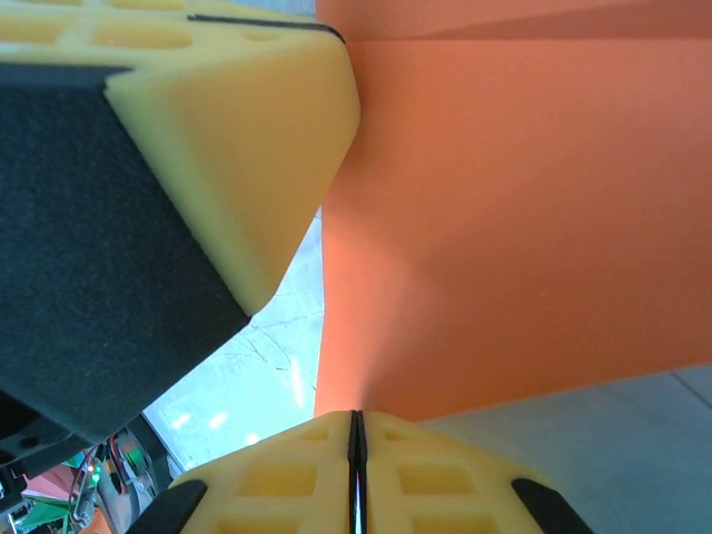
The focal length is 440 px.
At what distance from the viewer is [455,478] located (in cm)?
6.7

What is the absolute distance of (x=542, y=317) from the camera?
65 millimetres

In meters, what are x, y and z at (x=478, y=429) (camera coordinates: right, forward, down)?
(0.024, 0.082, 0.030)

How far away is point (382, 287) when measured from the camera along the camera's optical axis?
8.7 centimetres

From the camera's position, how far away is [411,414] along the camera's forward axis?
9.4 cm

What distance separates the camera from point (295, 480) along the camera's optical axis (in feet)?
0.230

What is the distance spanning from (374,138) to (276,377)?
84 mm

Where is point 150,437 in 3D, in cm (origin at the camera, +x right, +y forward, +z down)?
(-13.0, 28.2, 11.0)

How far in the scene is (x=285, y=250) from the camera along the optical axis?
2.42 inches

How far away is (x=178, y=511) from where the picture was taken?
0.184 feet

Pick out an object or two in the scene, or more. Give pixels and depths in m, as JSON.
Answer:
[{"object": "paper", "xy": [511, 221], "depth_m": 0.064}]

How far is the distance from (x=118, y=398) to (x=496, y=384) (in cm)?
6.0

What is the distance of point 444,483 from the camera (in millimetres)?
69

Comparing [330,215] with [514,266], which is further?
[330,215]

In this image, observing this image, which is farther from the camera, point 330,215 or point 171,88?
point 330,215

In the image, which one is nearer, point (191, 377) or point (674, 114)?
point (674, 114)

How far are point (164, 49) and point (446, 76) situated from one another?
38mm
